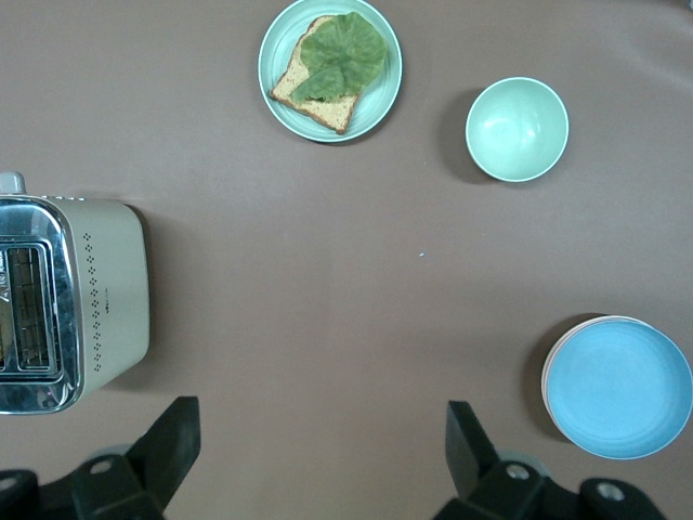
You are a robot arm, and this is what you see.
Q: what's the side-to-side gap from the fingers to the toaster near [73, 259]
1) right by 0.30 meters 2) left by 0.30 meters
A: 2
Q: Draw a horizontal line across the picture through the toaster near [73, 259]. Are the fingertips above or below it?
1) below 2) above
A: 1
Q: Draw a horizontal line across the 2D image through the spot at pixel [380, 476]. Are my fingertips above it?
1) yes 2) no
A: 1
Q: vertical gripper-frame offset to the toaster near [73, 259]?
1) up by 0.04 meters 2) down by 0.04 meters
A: 1
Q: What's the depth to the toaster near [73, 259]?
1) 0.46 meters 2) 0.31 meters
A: 1
